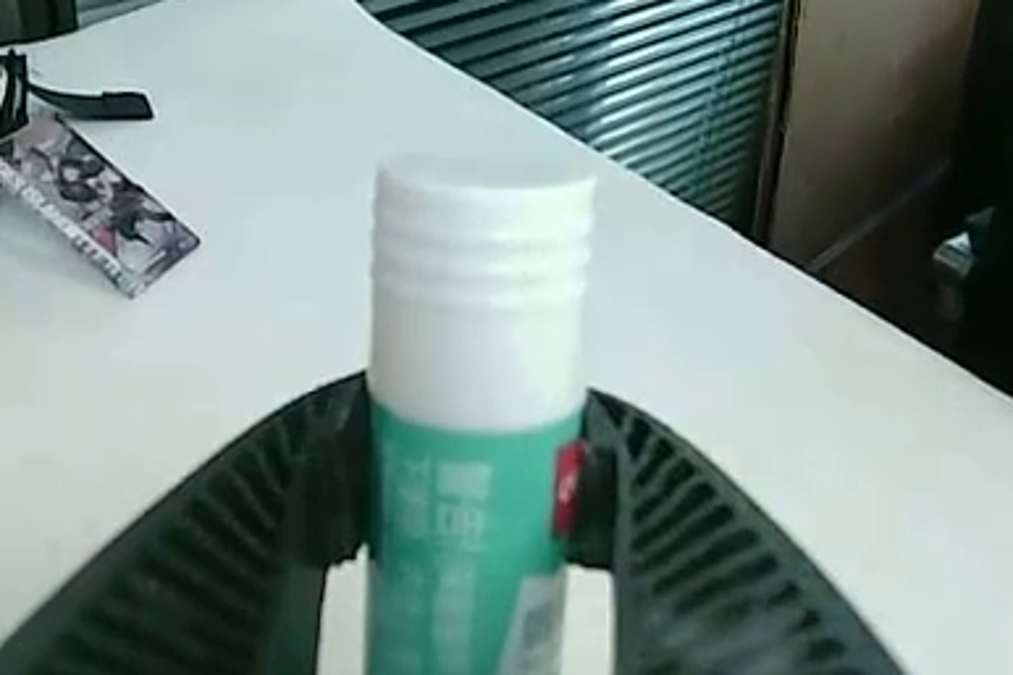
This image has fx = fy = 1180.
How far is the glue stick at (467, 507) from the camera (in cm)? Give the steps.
Real size ≈ 2.1 cm
Endpoints: (371, 502), (567, 513)
Apparent size = √((567 - 371)² + (513 - 502)²) = 196 px
Depth = focal length · real size / apparent size = 1180 · 2.1 / 196 = 12.6 cm
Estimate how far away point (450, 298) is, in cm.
12.1
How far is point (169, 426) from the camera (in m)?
0.444
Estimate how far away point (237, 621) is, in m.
0.093
